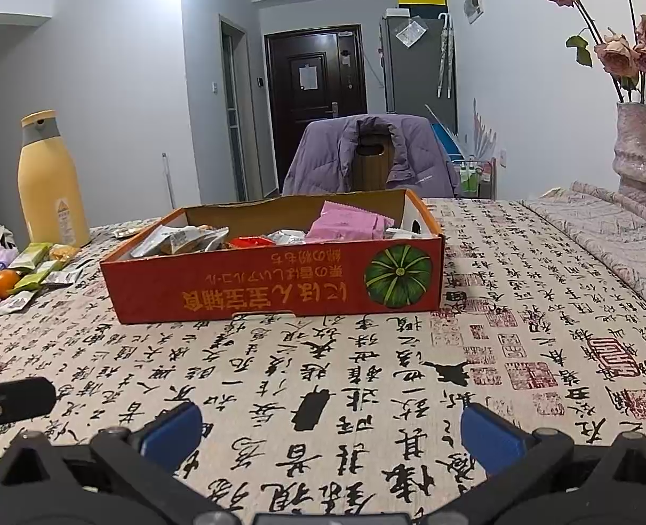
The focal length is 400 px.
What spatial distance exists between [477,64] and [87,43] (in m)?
2.939

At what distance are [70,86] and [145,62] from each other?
0.766m

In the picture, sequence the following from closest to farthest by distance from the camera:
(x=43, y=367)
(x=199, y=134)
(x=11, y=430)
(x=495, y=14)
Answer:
(x=11, y=430)
(x=43, y=367)
(x=495, y=14)
(x=199, y=134)

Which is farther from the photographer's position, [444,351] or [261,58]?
[261,58]

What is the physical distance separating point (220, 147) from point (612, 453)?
3554mm

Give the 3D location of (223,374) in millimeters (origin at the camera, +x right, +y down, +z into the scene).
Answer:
(-75, 83, 282)

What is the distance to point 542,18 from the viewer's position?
1093mm

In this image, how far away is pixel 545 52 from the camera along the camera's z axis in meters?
1.144

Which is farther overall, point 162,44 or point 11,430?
point 162,44

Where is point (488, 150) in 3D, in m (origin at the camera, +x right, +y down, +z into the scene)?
(0.932, -0.665, 2.076)

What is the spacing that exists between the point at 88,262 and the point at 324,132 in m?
0.946

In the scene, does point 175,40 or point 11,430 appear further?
point 175,40

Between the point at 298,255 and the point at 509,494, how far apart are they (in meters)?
0.285

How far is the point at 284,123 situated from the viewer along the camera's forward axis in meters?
4.685

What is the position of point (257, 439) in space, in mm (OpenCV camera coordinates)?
(-39, 103, 216)

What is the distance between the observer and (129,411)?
245 mm

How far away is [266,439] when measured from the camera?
0.710ft

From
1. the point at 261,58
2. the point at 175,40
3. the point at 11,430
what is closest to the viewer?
the point at 11,430

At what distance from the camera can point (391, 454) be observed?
197 millimetres

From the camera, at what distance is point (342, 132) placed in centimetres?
131.2

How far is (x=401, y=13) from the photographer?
8.723ft

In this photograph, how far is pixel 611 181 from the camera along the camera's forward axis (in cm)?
85.6

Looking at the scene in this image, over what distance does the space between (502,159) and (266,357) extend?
1935mm
